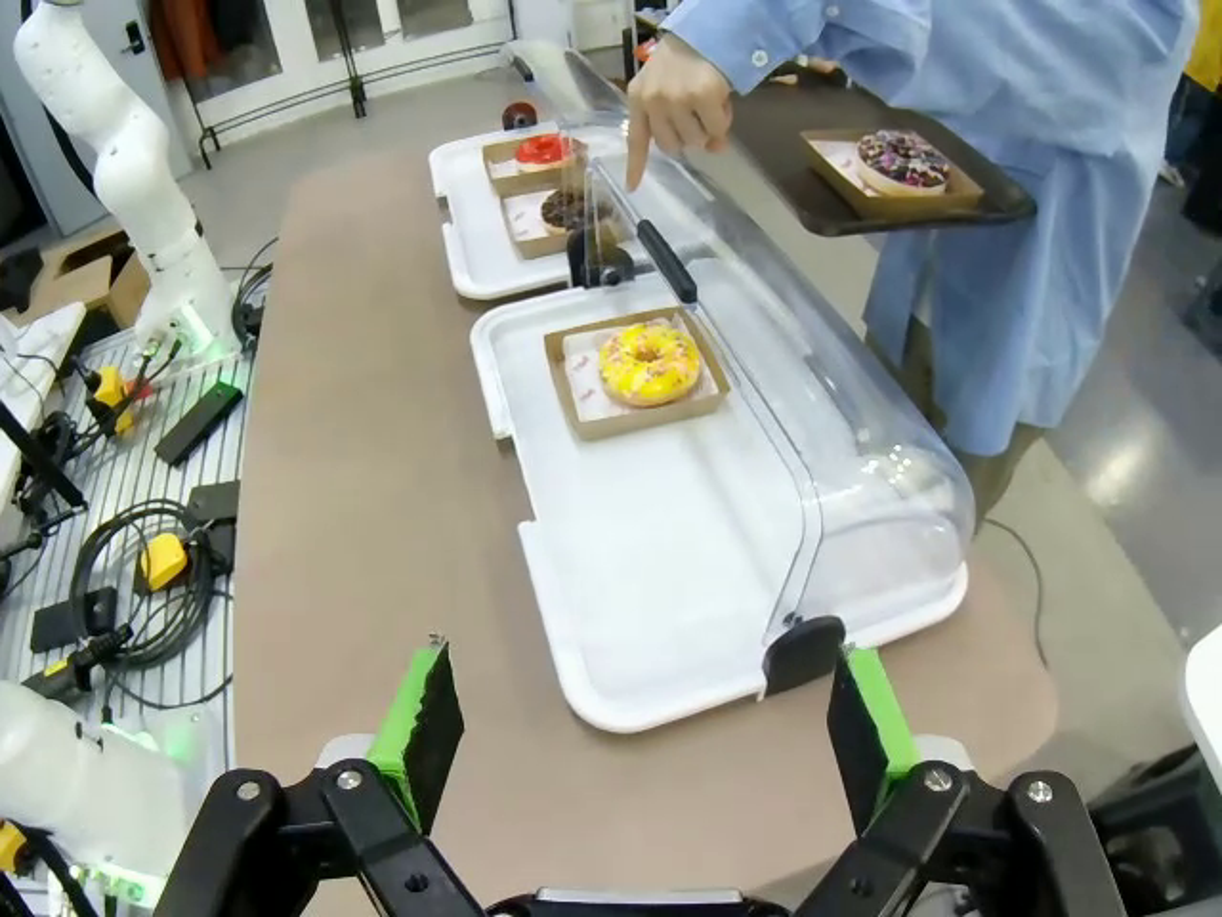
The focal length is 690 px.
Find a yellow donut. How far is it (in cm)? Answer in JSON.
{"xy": [646, 362], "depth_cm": 62.9}
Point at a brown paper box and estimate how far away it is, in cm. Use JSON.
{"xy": [680, 409], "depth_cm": 60.6}
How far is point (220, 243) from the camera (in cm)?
266.1
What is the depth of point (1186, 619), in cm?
131.6
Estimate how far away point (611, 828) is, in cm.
41.3
